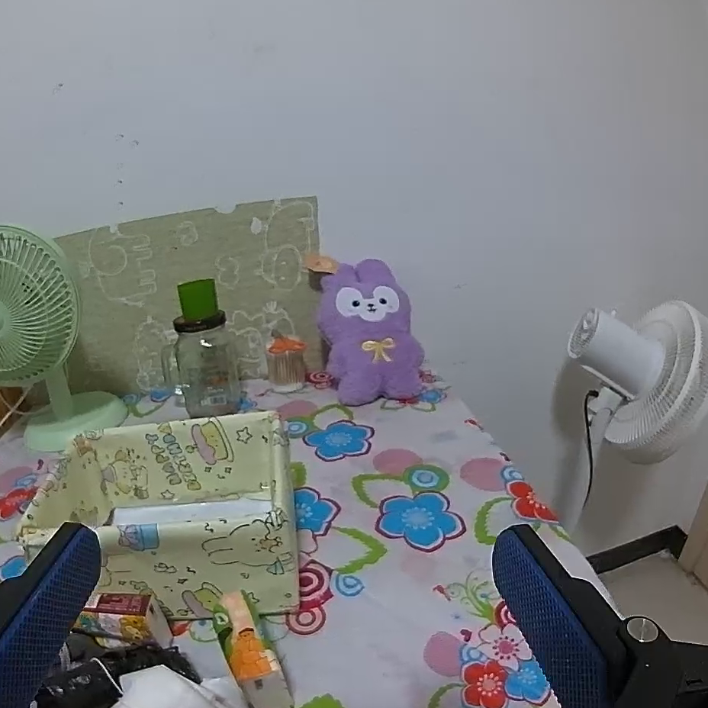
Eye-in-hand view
Ignore everything else; how wide is the purple plush rabbit? (Unit: cm) Tell me briefly. Answer: Somewhere near 11.9 cm.
What's the range from the camera to the green desk fan at (x=5, y=295)? (Unit: cm) Answer in a sentence. Answer: That's 47.1 cm.
